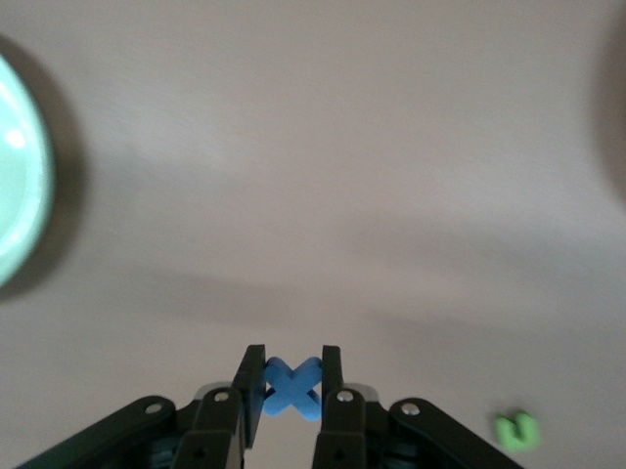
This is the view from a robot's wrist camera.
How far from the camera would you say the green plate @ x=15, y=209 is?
It's roughly 10.2 in from the lens.
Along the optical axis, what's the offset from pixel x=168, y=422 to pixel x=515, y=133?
5.3 in, approximately.
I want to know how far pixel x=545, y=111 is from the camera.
It's 9.5 in away.
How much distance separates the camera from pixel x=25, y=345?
Close to 10.9 in.
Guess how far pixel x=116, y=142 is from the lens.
Maybe 10.1 in.
